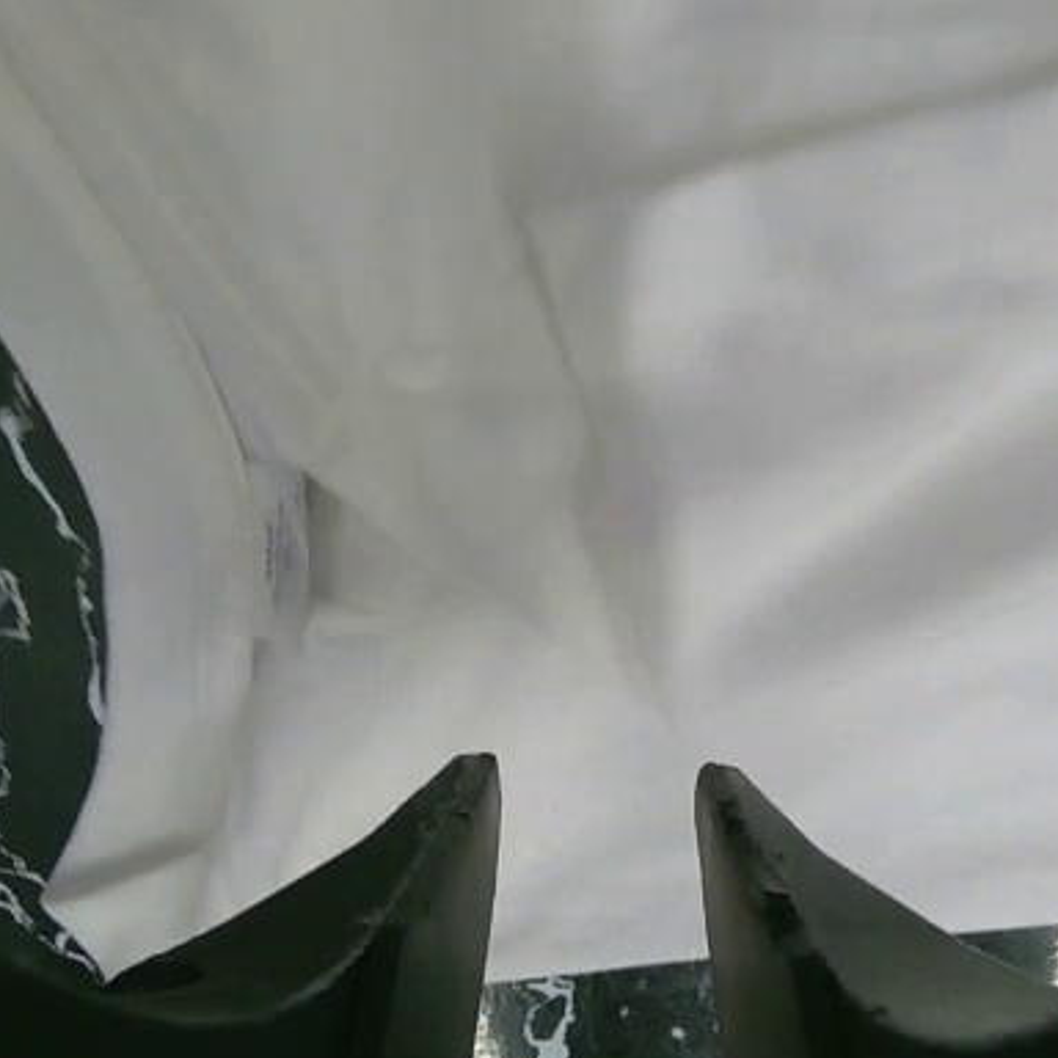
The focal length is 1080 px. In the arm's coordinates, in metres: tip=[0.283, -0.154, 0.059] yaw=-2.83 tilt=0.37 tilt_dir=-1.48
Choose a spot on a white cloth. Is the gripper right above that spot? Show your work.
White cloth: at (921, 400)
Where the gripper would land: (579, 644)
Error right in the picture ~ 0.052 m
Error up in the picture ~ 0.043 m
Picture right, in the arm's axes = (cos(yaw), sin(yaw)) = (cos(-2.83), sin(-2.83)) = (-0.952, -0.307)
Picture up, in the arm's axes = (-sin(yaw), cos(yaw)) = (0.307, -0.952)
Move = error right * picture right + error up * picture up = 0.052 * (-0.952, -0.307) + 0.043 * (0.307, -0.952) = (-0.036, -0.057) m
New position = tip + move = (0.283, -0.154) + (-0.036, -0.057) = (0.247, -0.211) m
Length of the move = sqrt((-0.036)**2 + (-0.057)**2) = 0.067 m
Lined up (within 0.02 m)? 0.067 >= 0.02, so no
